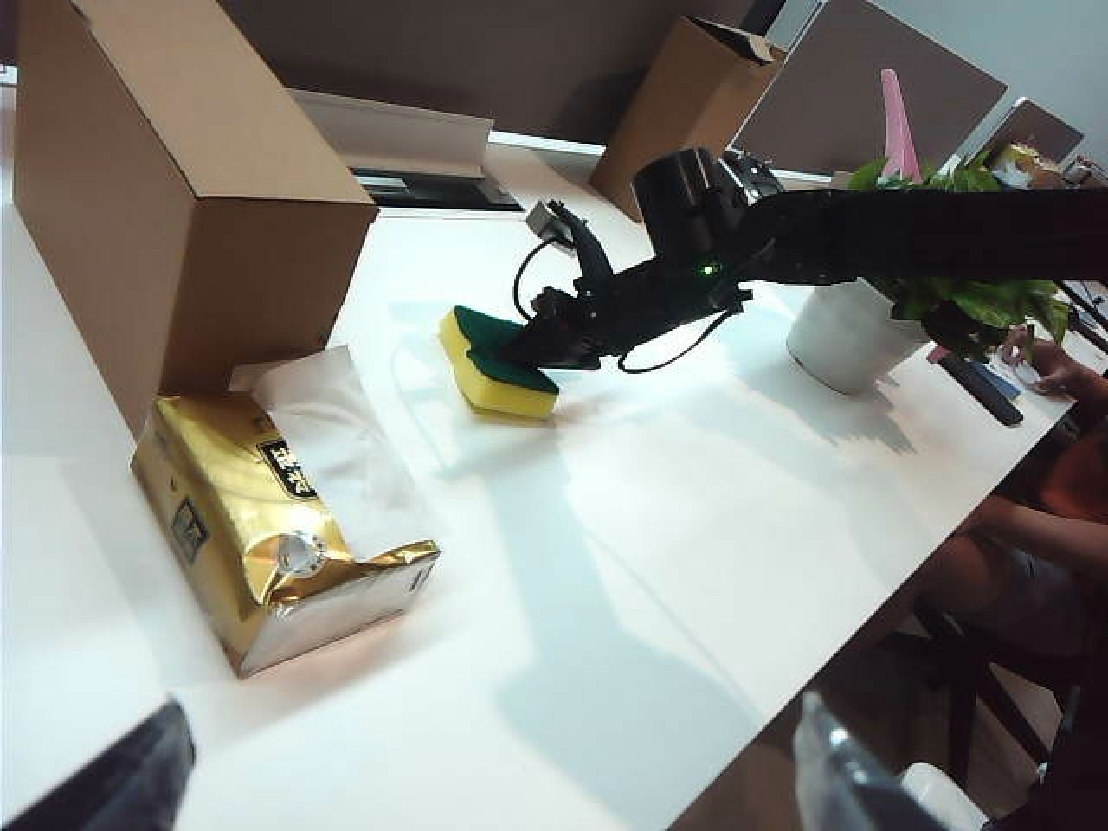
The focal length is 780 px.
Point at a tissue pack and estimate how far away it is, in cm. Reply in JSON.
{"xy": [283, 589], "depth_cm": 35.7}
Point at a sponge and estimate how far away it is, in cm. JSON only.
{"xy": [497, 385], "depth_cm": 59.5}
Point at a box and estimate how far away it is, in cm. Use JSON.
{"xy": [198, 224], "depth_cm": 34.6}
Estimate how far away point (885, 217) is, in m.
0.47
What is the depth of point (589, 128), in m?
1.11
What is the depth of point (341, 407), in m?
0.45
